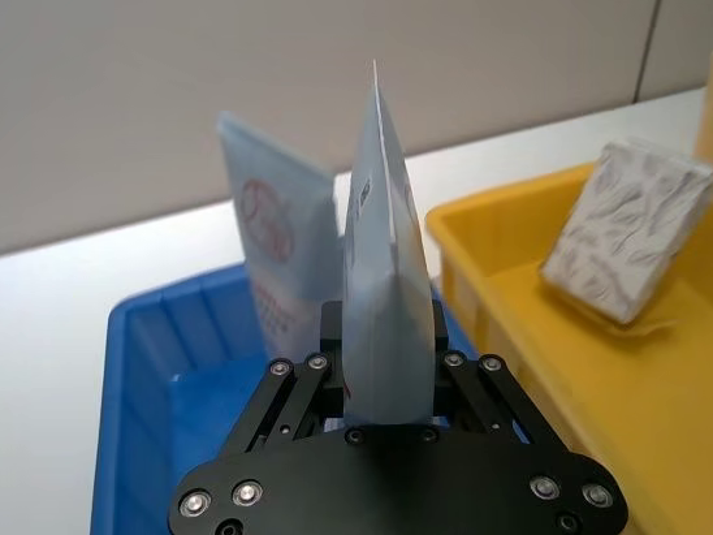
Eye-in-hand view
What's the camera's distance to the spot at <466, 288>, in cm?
30.3
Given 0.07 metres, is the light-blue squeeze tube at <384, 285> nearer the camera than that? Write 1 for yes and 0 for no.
0
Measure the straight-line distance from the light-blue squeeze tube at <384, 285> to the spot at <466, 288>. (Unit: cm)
19.7
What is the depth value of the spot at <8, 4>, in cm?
34.4
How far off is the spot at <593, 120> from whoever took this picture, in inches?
23.1
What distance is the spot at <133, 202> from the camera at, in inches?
18.1
